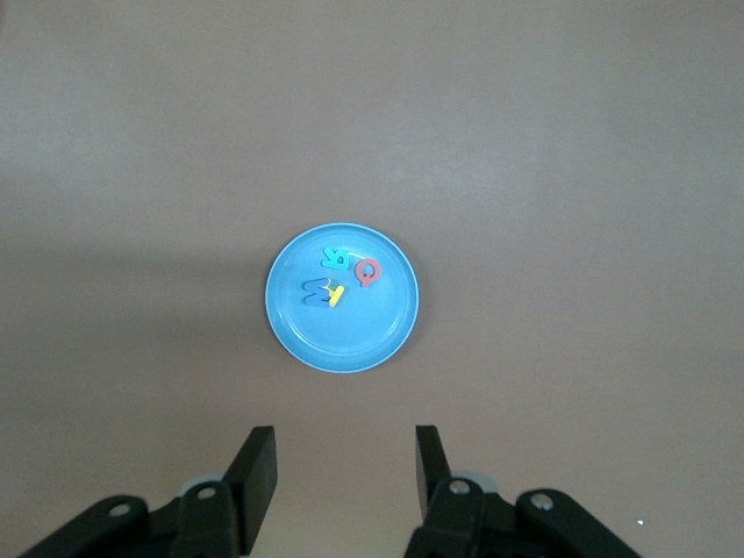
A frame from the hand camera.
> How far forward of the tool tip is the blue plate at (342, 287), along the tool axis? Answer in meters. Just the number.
0.433
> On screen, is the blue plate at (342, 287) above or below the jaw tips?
above
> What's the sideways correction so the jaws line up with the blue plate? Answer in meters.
0.027 left
